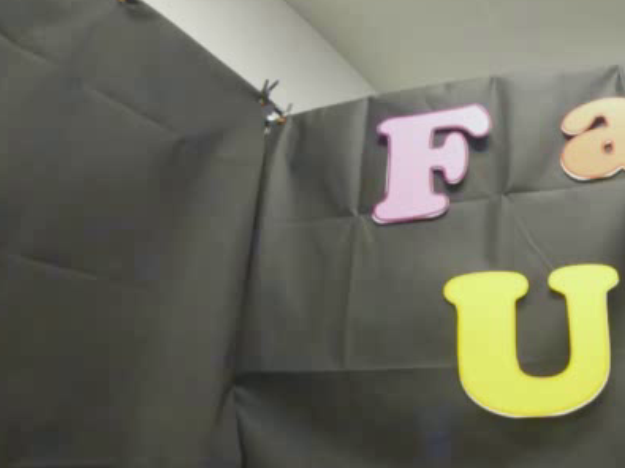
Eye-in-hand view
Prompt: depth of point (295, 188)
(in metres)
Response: Its depth is about 1.404 metres.

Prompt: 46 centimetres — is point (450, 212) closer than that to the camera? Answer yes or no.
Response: no

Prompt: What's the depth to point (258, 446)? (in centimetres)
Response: Roughly 107.2 centimetres from the viewpoint.

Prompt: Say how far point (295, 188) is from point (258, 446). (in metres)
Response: approx 0.759 metres

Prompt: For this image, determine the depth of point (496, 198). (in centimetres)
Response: 106.6 centimetres from the camera.

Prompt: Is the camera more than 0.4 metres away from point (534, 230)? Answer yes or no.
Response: yes

